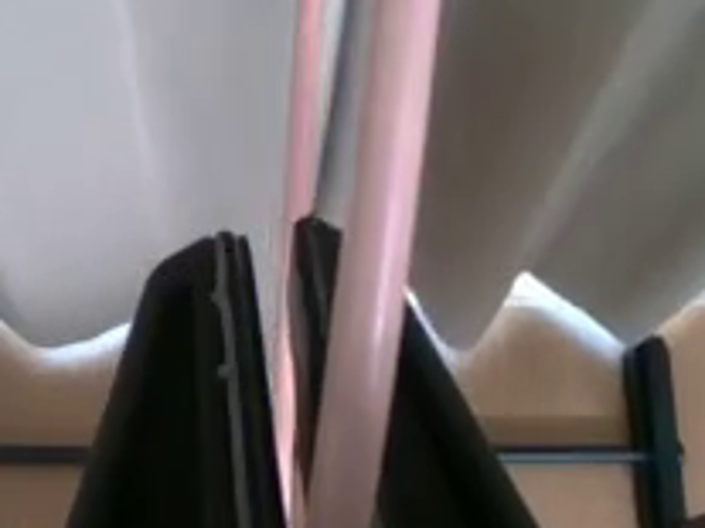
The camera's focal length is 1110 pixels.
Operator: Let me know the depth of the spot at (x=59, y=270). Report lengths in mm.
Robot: 971 millimetres
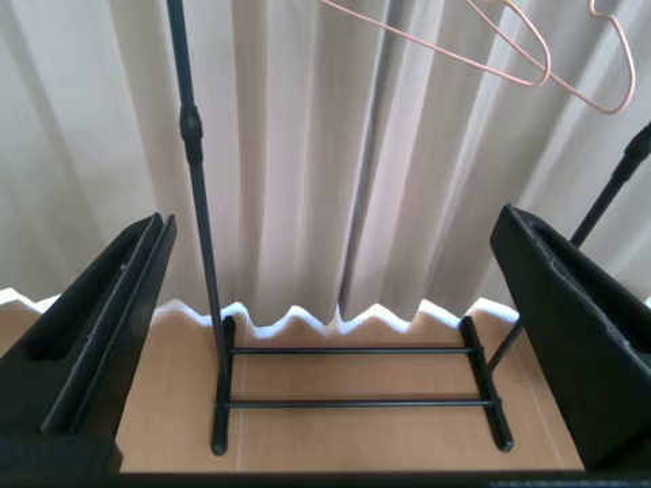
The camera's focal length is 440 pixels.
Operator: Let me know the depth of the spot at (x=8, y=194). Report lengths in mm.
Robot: 1003 millimetres
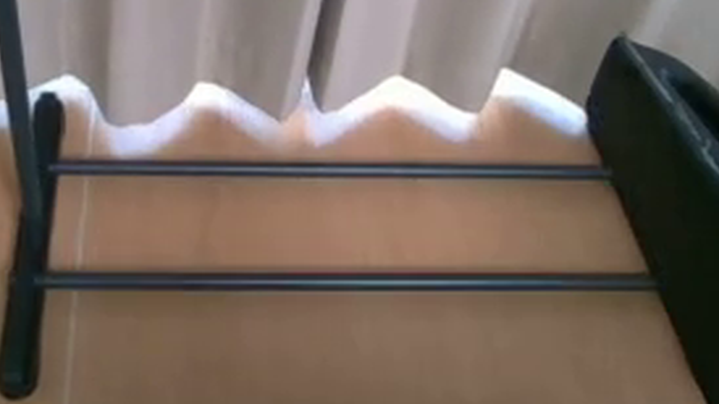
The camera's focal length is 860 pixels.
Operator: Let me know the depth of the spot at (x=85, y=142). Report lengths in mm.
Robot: 1081 millimetres
